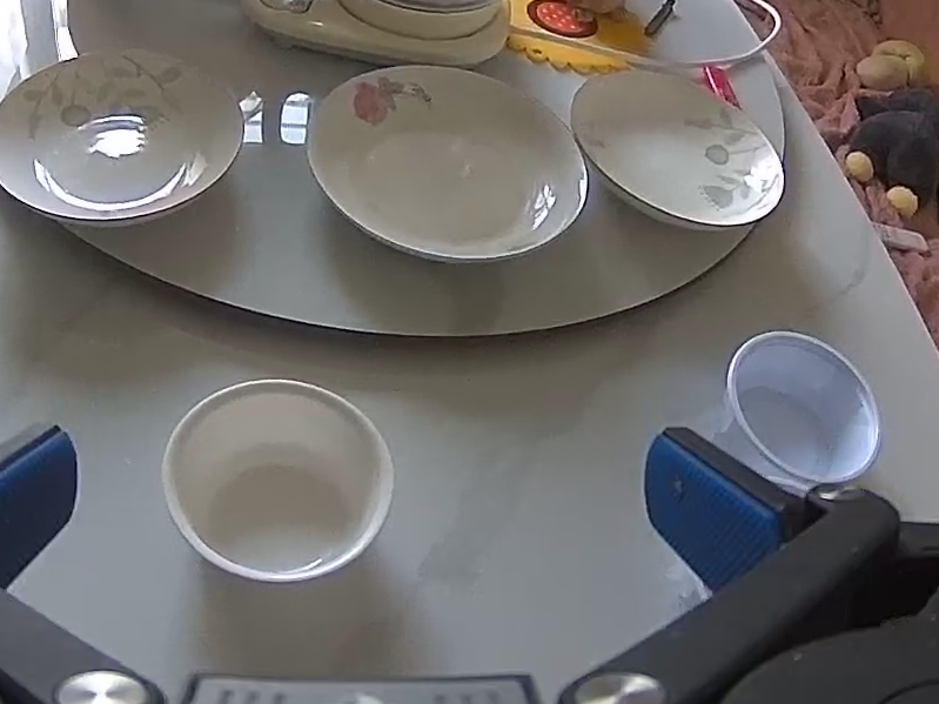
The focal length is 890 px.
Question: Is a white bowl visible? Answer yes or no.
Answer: Yes.

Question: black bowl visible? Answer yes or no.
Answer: No.

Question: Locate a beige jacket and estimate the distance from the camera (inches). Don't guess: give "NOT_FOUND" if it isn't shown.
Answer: NOT_FOUND

